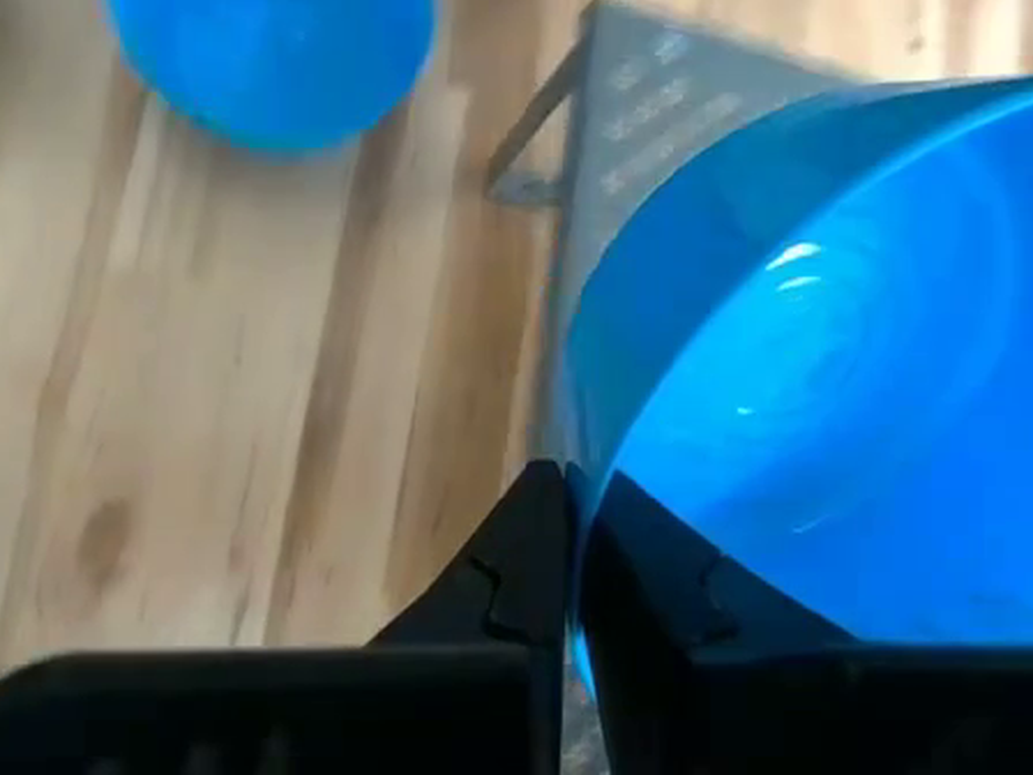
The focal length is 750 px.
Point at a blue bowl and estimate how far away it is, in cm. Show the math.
Location: (275, 33)
Opposite edges: (123, 49), (427, 49)
Size in pixels = 427 − 123 = 304 px
True size ≈ 11.9 cm
Distance from the camera = focal length × true size ÷ size in pixels = 750 × 11.9 ÷ 304 = 29.4 cm
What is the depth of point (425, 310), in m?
0.331
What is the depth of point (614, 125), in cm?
21.2
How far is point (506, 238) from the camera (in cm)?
34.6
